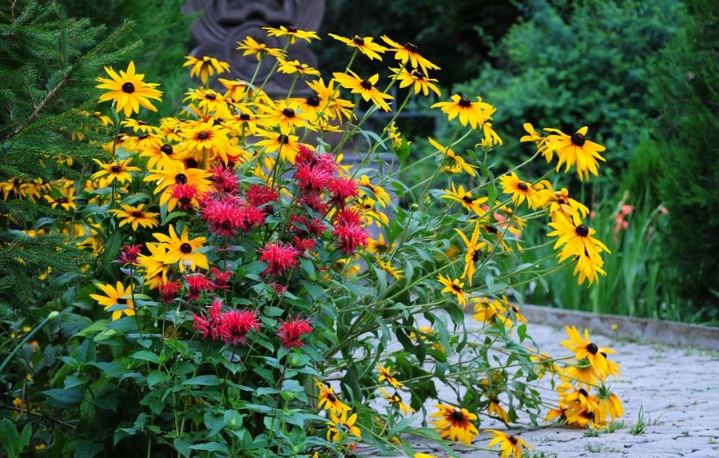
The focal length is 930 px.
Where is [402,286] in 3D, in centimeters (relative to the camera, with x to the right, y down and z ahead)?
(14, 19, 305)

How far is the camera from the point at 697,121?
18.4 feet

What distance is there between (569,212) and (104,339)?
1471 millimetres

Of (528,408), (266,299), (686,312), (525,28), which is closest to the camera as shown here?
(266,299)

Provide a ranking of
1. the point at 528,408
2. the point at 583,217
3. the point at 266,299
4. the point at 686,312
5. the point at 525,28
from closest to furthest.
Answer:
the point at 266,299, the point at 583,217, the point at 528,408, the point at 686,312, the point at 525,28

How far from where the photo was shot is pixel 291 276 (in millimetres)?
2711

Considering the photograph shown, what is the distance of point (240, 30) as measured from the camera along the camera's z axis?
8.77 metres

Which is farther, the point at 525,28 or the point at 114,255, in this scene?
the point at 525,28

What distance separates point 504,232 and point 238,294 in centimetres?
88

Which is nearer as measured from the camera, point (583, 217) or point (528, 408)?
point (583, 217)

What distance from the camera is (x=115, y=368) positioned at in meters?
2.57

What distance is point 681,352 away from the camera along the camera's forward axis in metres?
5.28

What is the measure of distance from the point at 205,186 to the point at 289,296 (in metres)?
0.41

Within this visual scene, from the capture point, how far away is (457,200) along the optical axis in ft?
10.2

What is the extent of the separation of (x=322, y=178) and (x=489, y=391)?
1317mm

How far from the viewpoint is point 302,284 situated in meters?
2.72

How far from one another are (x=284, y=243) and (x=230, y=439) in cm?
60

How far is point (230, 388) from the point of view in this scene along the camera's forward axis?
2.55 m

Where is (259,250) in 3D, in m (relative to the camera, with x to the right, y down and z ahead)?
(-0.29, 0.06, 2.69)

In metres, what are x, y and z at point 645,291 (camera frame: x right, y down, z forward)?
(1.92, 0.42, 6.25)

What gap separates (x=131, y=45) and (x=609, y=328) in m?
4.09

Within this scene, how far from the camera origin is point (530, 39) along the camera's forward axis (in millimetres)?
10094
